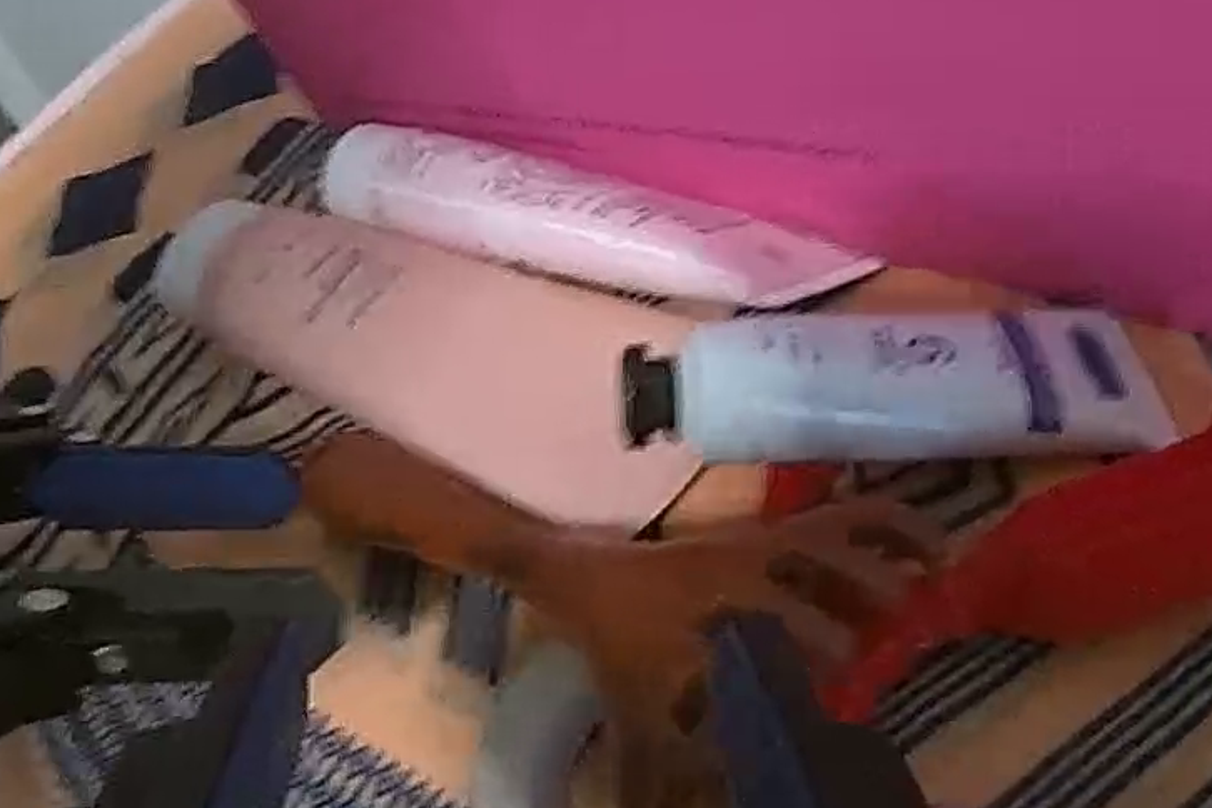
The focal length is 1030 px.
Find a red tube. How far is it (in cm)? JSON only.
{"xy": [1095, 561], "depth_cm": 13.2}
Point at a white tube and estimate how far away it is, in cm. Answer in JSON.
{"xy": [895, 378], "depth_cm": 16.0}
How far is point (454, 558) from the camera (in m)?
0.190
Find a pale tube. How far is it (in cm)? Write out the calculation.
Location: (545, 211)
Opposite edges: (581, 285), (610, 180)
Apparent span = √((610 − 581)² + (285 − 180)²) = 109 px
Physical span ≈ 2.5 cm
Depth = focal length × physical span ÷ apparent span = 1030 × 2.5 ÷ 109 = 23.6 cm
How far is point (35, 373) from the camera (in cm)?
32.2
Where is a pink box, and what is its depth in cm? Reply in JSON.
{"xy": [812, 2], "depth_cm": 16.8}
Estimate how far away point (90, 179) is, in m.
0.416
